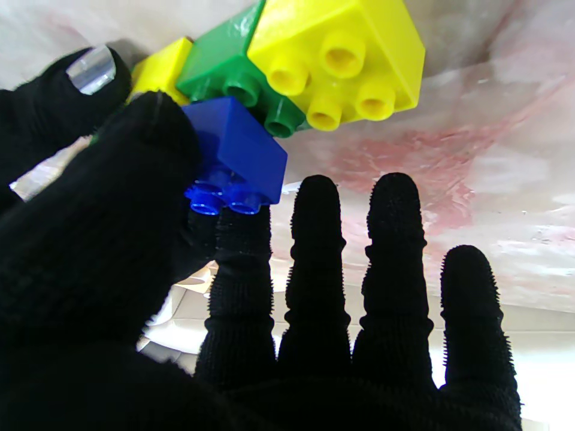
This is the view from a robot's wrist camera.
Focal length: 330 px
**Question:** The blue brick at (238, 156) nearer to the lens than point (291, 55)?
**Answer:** no

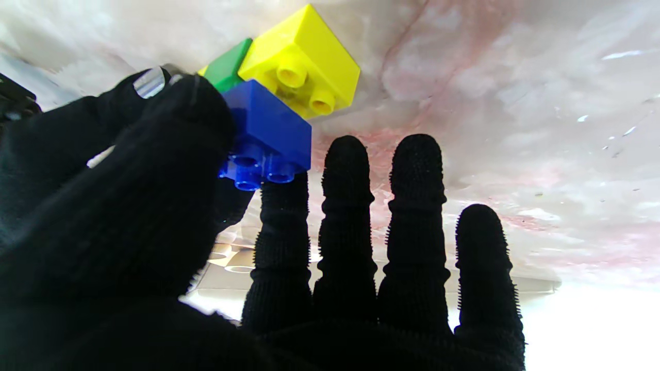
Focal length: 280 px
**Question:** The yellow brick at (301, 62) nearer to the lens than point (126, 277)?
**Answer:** no

